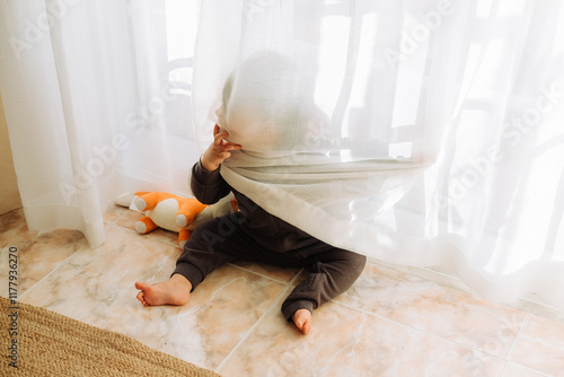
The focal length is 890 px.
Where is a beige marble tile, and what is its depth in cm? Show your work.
Location: (156, 325)
Edges: (43, 280), (260, 316)
Size in pixels = √((260 − 43)² + (316 − 280)²) = 220 px
True size ≈ 44.4 cm
Depth = focal length × true size / size in pixels = 890 × 44.4 / 220 = 179.6 cm
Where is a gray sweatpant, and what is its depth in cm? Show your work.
Location: (252, 248)
Edges: (186, 244), (355, 278)
Size in pixels = √((355 − 186)² + (278 − 244)²) = 172 px
True size ≈ 36.3 cm
Depth = focal length × true size / size in pixels = 890 × 36.3 / 172 = 187.8 cm
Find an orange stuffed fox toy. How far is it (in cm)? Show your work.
Location: (167, 213)
Edges: (135, 205), (195, 217)
Size in pixels = √((195 − 135)² + (217 − 205)²) = 61 px
True size ≈ 13.6 cm
Depth = focal length × true size / size in pixels = 890 × 13.6 / 61 = 198.4 cm
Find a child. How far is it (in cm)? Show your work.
Location: (250, 242)
Edges: (192, 190), (334, 296)
Size in pixels = √((334 − 192)² + (296 − 190)²) = 177 px
True size ≈ 37.1 cm
Depth = focal length × true size / size in pixels = 890 × 37.1 / 177 = 186.5 cm
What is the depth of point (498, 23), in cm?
153.5
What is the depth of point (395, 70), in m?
1.62
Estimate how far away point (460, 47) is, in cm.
157.1
